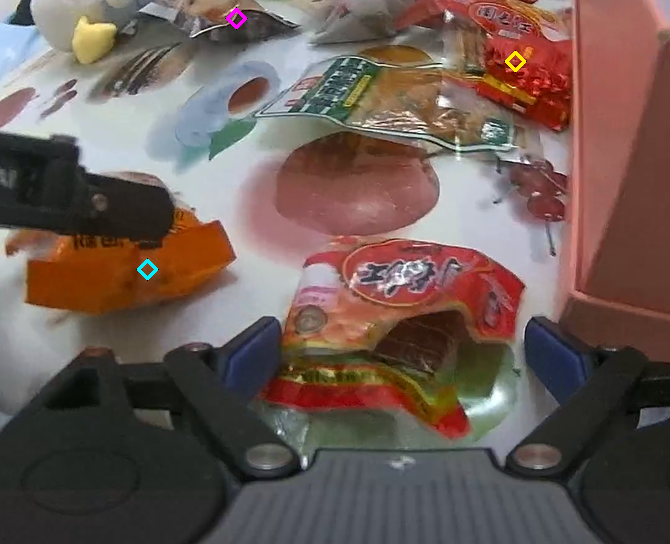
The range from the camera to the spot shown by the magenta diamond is 32 centimetres.
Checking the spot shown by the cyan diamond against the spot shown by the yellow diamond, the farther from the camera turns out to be the spot shown by the yellow diamond.
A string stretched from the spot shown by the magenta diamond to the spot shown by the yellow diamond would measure 22 centimetres.
